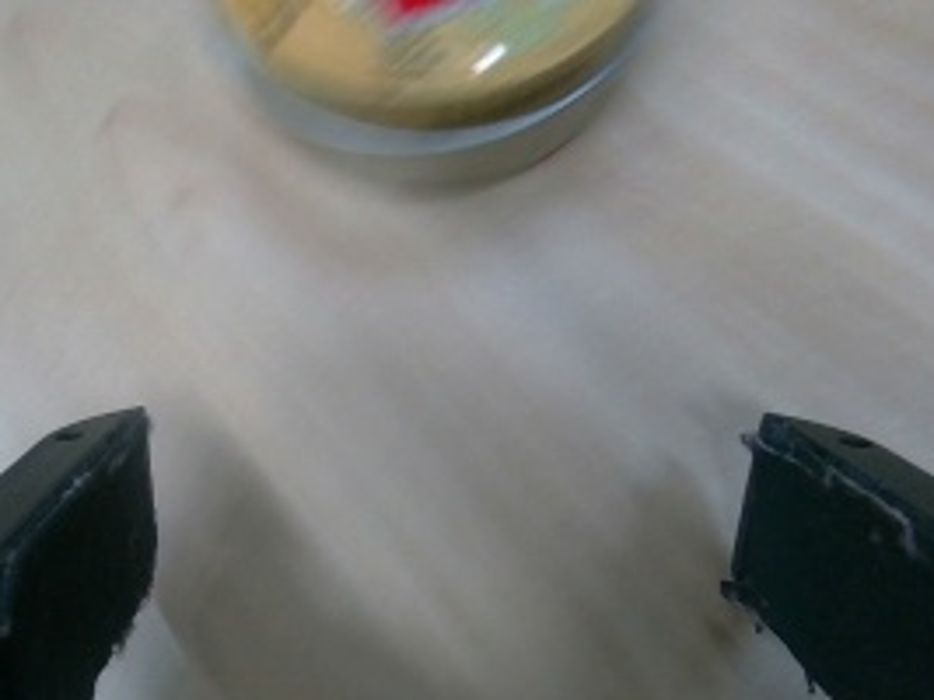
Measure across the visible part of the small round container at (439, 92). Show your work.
Real size ~ 5.4 cm
Edges: (257, 91), (599, 91)
Size in the image = 599 - 257 = 342 px
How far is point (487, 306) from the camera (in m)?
0.116
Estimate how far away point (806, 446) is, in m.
0.079
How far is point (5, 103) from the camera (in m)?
0.132
